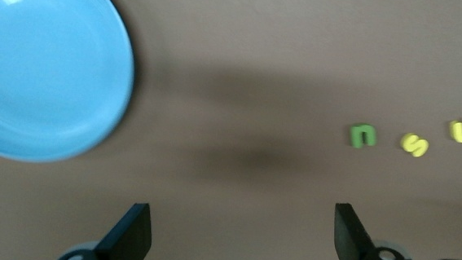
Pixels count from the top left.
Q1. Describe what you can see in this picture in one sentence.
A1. Part of a blue plate and a few small green and yellow letter-shaped pieces lie on a plain greyish-brown surface, with two dark gripper fingers at the bottom edge.

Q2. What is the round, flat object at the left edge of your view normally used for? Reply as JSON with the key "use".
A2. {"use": "holding or serving food"}

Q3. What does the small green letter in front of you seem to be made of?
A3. It looks like it is made of plastic or foam.

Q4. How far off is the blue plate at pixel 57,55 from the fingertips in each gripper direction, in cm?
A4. Left 19.1 cm; up 8.4 cm; forward 14.9 cm.

